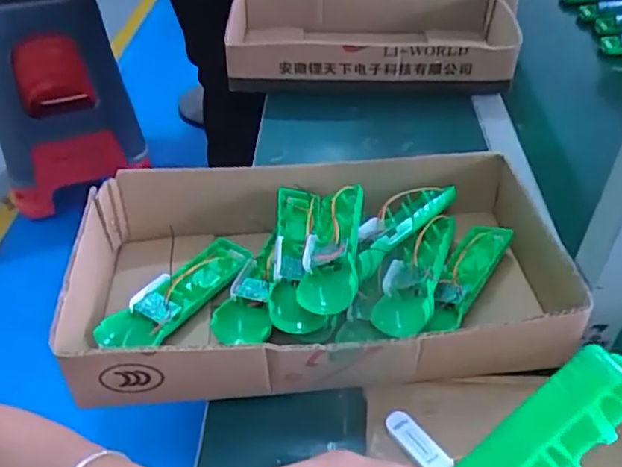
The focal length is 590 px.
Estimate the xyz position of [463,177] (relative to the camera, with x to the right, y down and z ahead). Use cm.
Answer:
(15.7, -5.7, 60.4)

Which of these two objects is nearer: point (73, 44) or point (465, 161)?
point (465, 161)

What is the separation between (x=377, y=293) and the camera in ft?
1.675

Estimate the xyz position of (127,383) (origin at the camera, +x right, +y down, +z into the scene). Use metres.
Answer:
(-0.141, 0.115, 0.450)

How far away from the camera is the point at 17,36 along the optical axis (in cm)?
151.0

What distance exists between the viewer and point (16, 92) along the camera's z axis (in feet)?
5.323

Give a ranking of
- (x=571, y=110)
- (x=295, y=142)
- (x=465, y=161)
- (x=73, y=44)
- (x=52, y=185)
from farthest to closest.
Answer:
(x=52, y=185), (x=73, y=44), (x=571, y=110), (x=295, y=142), (x=465, y=161)

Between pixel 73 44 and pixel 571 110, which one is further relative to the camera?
pixel 73 44

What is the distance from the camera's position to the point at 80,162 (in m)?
1.704

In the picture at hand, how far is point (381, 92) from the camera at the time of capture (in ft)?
2.779

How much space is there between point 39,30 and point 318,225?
128.2cm

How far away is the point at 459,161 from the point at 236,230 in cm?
24.2

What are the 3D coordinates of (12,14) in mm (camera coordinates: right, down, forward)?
(-748, -548, 1471)

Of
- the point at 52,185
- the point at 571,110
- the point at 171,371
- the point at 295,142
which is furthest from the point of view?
the point at 52,185

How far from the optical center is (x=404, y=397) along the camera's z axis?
18.96 inches

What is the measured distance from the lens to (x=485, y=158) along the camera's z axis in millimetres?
596

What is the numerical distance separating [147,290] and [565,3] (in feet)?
3.530

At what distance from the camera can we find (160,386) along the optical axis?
45.4cm

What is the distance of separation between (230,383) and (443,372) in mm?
171

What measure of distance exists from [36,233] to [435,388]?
163.6cm

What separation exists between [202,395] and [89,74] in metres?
1.320

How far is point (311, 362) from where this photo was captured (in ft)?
1.460

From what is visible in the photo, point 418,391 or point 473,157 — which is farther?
point 473,157
